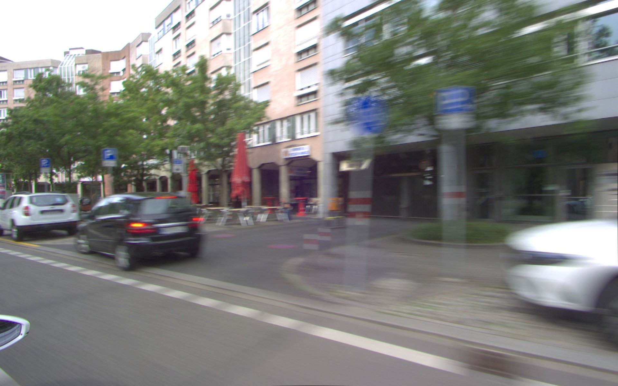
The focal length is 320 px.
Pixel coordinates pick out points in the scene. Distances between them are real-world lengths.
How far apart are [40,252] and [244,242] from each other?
5.55m

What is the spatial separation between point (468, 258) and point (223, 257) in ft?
19.2

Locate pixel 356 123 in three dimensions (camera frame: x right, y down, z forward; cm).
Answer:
(70, -107, 464)

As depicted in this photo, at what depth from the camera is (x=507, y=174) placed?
1506 cm

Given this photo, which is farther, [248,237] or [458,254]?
[248,237]

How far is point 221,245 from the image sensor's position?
30.9ft

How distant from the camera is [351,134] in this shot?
17279 mm

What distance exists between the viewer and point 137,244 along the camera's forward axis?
6401mm

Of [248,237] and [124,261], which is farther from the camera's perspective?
[248,237]

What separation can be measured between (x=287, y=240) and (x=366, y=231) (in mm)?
3817

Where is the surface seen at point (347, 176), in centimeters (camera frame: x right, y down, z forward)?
(249, -145, 2084)

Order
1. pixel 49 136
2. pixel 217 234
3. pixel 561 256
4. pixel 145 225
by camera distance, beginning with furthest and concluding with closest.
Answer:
pixel 49 136 → pixel 217 234 → pixel 145 225 → pixel 561 256

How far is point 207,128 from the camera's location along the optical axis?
18345mm

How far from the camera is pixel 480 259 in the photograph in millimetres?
7071

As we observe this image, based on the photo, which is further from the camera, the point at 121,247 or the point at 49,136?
the point at 49,136

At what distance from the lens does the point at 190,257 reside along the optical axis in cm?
780

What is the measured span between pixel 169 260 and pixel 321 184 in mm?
12453

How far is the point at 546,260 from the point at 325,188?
49.8ft

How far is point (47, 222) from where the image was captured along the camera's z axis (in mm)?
11088

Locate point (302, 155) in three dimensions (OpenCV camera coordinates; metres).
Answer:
(-0.45, -2.63, 19.98)

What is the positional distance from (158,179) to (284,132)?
2175cm

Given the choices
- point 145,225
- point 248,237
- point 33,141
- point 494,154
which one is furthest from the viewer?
point 33,141

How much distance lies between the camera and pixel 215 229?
44.5ft
